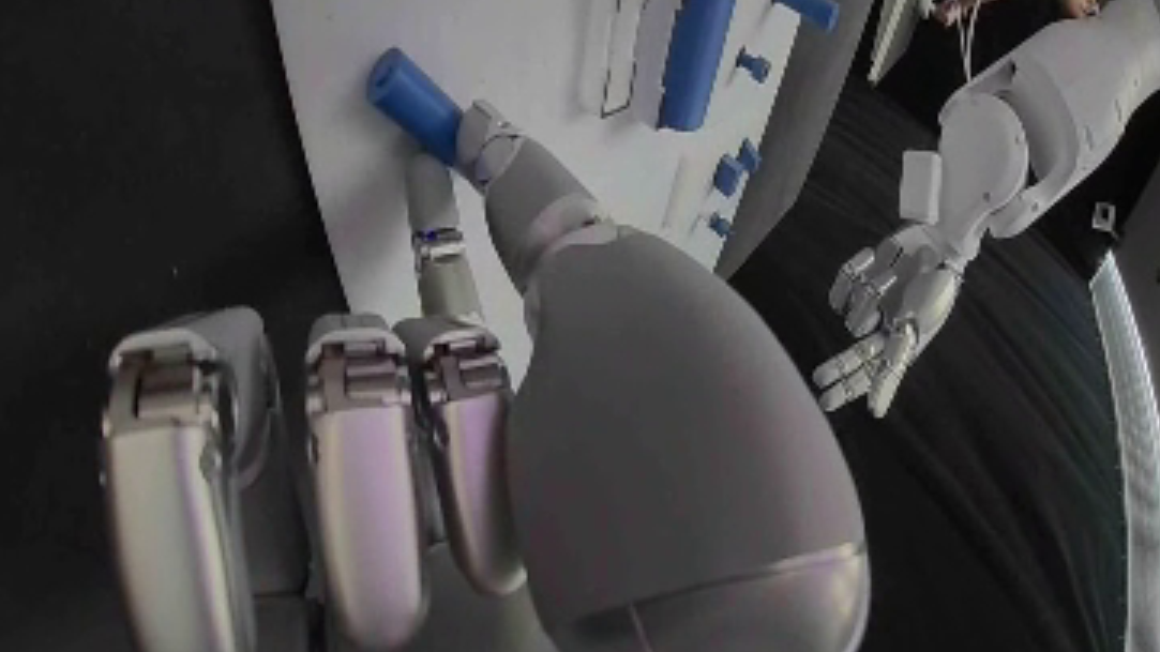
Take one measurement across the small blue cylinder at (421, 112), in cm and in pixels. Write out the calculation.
Real size: about 3.2 cm
Edges: (372, 64), (459, 150)
Size in the image = sqrt((459 - 372)^2 + (150 - 64)^2) = 122 px
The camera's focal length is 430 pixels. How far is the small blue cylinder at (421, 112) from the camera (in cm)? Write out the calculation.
Distance = focal length * real size / size in the image = 430 * 3.2 / 122 = 11.3 cm
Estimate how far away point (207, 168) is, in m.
0.092
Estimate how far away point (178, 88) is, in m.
0.078
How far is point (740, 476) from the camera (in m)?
0.051
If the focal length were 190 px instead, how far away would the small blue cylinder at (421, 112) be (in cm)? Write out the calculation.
Distance = focal length * real size / size in the image = 190 * 3.2 / 122 = 5.0 cm
